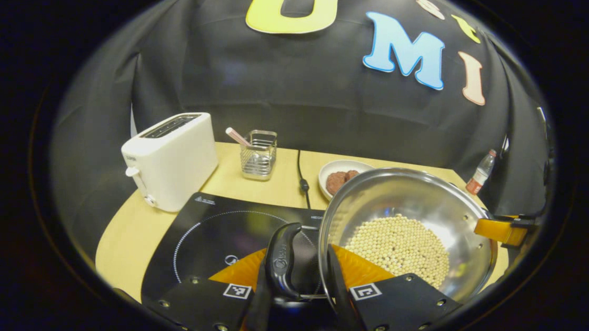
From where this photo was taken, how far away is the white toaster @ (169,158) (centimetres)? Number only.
25.4
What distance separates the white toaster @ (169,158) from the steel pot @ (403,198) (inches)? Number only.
16.6
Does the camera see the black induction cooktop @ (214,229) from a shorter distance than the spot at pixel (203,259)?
No
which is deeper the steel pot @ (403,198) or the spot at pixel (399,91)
spot at pixel (399,91)
